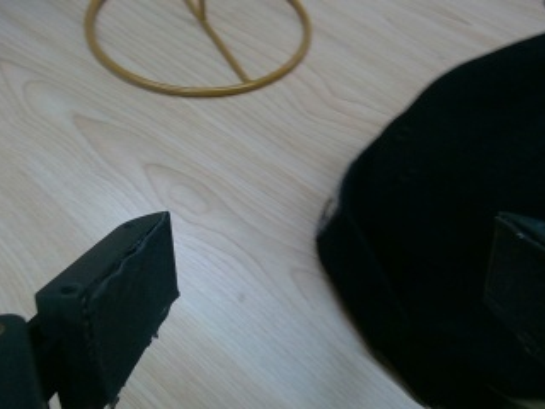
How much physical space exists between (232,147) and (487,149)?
13.3cm

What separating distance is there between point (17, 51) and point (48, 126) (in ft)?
0.233

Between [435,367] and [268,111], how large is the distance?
16.6cm

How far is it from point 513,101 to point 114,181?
7.32 inches

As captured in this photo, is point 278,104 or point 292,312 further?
point 278,104

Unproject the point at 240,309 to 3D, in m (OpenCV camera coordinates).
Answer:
(-0.014, 0.047, 0.166)

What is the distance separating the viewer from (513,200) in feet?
0.406

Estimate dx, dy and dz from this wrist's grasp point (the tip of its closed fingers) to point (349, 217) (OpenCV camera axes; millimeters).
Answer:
(17, -3, 50)

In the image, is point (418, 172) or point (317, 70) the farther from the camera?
point (317, 70)

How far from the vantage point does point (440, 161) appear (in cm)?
14.2

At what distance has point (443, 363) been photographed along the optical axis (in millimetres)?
143

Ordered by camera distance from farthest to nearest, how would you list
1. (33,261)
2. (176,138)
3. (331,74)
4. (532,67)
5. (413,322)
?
(331,74), (176,138), (33,261), (413,322), (532,67)

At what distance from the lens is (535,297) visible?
0.070 meters

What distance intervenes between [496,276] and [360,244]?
0.077 meters

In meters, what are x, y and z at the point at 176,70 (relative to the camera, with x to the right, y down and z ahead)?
(-0.062, -0.087, 0.246)

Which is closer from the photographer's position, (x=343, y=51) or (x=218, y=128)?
(x=218, y=128)

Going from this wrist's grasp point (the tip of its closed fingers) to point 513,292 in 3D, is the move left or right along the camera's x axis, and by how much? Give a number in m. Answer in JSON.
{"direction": "right", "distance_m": 0.036}

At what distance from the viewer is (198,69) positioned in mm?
248

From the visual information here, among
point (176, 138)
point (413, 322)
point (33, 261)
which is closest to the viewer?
point (413, 322)

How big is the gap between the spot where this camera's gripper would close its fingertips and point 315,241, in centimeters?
7.6

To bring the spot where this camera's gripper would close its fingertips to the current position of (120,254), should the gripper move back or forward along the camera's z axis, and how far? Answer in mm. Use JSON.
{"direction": "back", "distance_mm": 40}

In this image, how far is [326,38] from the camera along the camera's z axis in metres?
0.277

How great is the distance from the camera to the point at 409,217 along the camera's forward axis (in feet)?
0.486

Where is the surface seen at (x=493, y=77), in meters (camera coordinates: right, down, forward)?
(0.085, -0.049, 0.137)

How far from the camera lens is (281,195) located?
0.200m

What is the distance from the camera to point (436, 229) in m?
0.143
